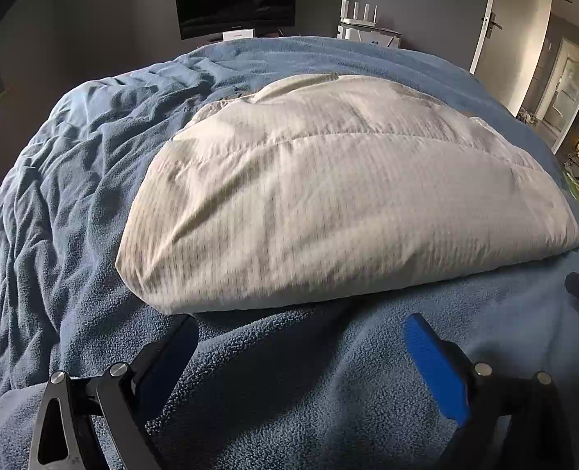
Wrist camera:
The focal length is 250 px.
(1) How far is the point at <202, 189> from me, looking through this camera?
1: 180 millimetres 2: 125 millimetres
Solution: 1: 180 millimetres
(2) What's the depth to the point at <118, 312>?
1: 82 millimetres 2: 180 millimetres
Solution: 2: 180 millimetres
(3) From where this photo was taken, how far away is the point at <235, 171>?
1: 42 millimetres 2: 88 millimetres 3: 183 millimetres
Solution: 3: 183 millimetres
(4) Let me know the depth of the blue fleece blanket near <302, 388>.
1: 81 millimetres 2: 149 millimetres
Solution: 2: 149 millimetres
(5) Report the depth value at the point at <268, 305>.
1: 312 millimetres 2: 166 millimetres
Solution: 2: 166 millimetres
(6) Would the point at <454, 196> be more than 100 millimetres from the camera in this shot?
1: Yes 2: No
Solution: 1: Yes
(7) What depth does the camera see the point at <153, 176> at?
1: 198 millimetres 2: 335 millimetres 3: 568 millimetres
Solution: 1: 198 millimetres
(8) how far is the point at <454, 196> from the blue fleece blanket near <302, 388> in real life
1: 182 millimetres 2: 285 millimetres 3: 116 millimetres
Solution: 1: 182 millimetres
